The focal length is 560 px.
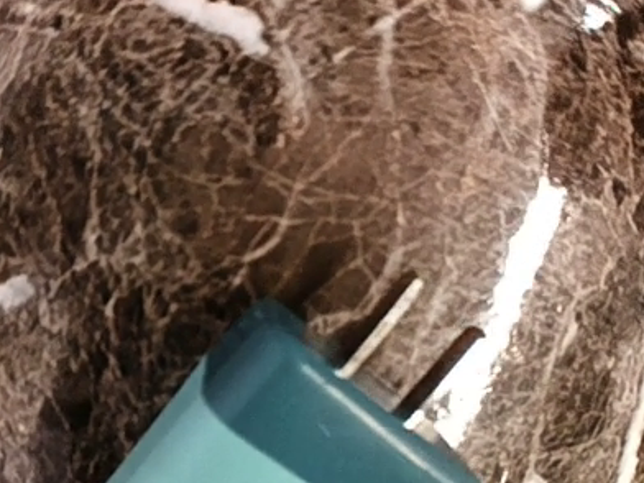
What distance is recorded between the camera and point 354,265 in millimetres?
91

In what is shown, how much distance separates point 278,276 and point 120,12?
5.0cm

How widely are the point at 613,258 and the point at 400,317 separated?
4.5 cm

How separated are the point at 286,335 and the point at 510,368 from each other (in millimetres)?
51

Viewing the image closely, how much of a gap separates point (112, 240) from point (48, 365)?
0.024 m

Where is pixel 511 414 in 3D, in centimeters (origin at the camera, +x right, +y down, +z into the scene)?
(3.6, 3.1, 9.9)

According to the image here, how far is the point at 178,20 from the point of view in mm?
84

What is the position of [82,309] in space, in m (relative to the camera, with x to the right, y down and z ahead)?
(-0.038, 0.011, 0.085)

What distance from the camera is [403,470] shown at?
67 millimetres

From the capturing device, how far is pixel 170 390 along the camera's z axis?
8.8 cm

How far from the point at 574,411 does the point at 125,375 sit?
3.33 inches

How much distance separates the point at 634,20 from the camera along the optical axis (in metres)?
0.099

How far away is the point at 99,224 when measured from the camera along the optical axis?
8.4 cm

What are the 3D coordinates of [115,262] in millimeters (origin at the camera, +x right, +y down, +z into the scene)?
(-33, 3, 85)

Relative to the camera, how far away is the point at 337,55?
89mm

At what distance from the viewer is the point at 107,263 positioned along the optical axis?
0.278 ft

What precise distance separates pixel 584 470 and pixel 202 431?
0.084 meters

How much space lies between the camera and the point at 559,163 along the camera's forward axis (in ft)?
0.318
